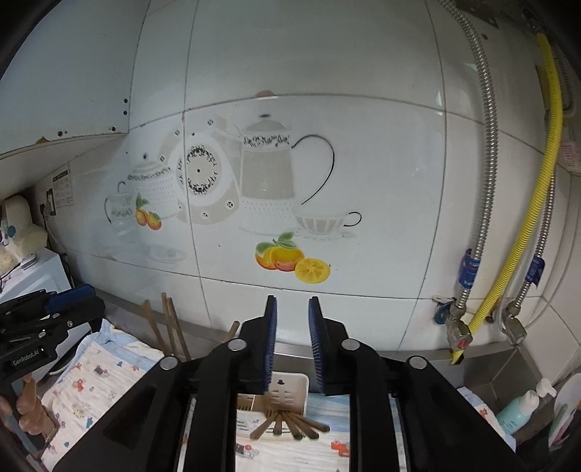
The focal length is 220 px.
<question>Where along the depth axis is the white slotted tray located at x=287, y=394, counting from the camera? Reply in plain English.</question>
<answer>It's roughly 0.271 metres from the lens.</answer>
<question>From this vantage point, how far off is the surface at x=141, y=203? Reply in plain English.</question>
<answer>Approximately 0.304 metres.</answer>
<question>Please determine how far apart the surface at x=149, y=237 and the white slotted tray located at x=287, y=394 are. Reply in plain English.</question>
<answer>That's roughly 0.332 metres.</answer>
<question>What's the as-the-crow-flies distance from the surface at x=443, y=341 to the surface at x=171, y=302? Reply in plain English.</question>
<answer>I get 0.432 metres.</answer>
<question>Tell me if the surface at x=220, y=332 is farther away than the surface at x=171, y=302. Write 1 for yes and 0 for no.</question>
<answer>1</answer>
<question>The surface at x=480, y=282 vs the surface at x=443, y=341, which is nearer the lens? Reply in plain English.</question>
<answer>The surface at x=480, y=282 is closer.</answer>
